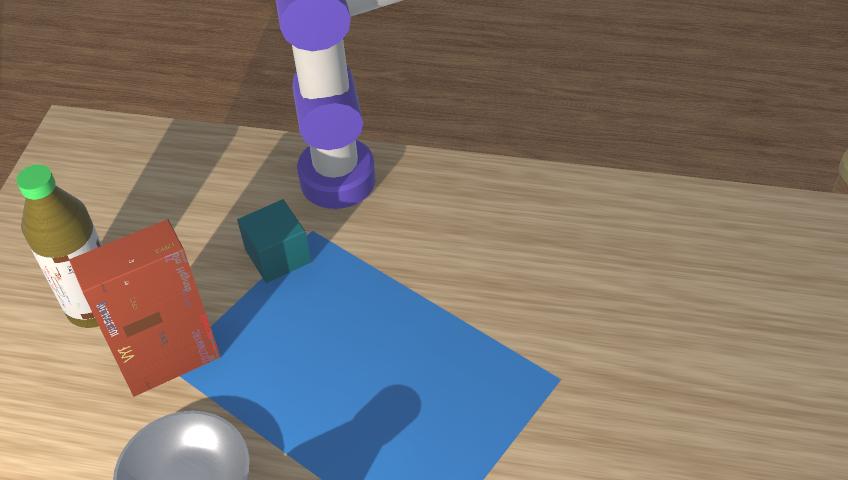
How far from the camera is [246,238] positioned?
1.03 m

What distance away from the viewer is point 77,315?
3.291 ft

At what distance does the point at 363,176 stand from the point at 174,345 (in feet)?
0.92

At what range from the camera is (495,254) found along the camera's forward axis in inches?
41.86

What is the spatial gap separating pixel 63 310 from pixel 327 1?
408 mm

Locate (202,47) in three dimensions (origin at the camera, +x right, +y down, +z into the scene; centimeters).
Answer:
(-51.9, -45.1, 238.4)

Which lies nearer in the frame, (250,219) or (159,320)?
(159,320)

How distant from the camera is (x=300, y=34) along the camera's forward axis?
92.6 centimetres

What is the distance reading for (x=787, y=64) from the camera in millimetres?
2285

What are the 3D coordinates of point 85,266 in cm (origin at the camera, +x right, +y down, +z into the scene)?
(-28.4, 2.2, 85.3)

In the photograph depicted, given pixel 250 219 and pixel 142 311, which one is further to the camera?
pixel 250 219

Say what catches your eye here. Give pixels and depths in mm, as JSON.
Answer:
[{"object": "box", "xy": [147, 306], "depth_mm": 888}, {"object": "cube", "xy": [274, 240], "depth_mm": 1016}]

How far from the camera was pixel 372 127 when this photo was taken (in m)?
2.20

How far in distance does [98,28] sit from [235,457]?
5.887 feet

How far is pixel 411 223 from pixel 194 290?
276 mm

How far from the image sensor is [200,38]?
7.891 feet

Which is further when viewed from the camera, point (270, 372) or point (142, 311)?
point (270, 372)

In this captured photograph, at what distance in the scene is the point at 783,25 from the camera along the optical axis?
2.37 m
